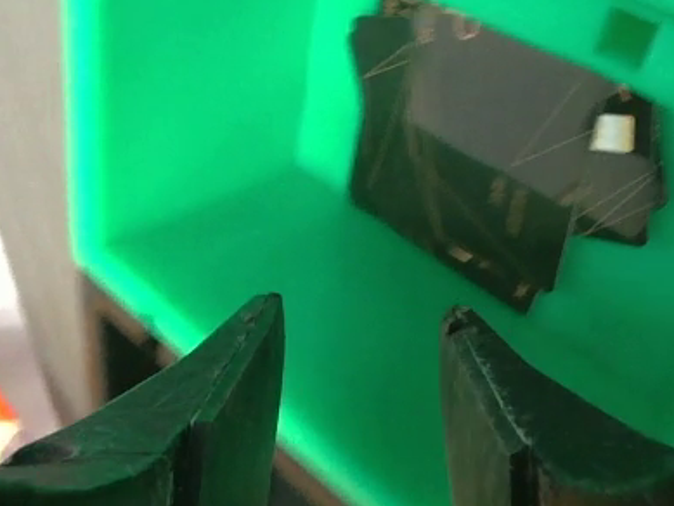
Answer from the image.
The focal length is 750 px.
Query: In terms of distance from the camera, does point x=297, y=331 exceed point x=316, y=97?
Result: No.
Query: As seen in the photo, which lies farther from the camera: point x=94, y=321 or point x=11, y=226?
Result: Point x=11, y=226.
Query: Can you measure point x=2, y=272 to point x=316, y=97?
Result: Roughly 33.9 cm.
